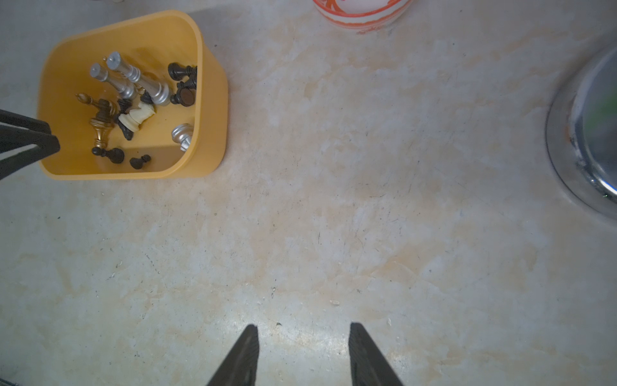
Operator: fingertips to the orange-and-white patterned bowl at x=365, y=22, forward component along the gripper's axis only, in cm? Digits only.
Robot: 17.3
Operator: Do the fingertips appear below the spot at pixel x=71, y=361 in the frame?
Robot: no
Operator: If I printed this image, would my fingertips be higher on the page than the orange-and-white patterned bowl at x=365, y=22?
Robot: no
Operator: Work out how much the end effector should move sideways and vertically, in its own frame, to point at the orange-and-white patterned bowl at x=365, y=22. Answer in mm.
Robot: 51 to the right / 135 up
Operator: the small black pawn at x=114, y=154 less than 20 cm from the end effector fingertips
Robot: no
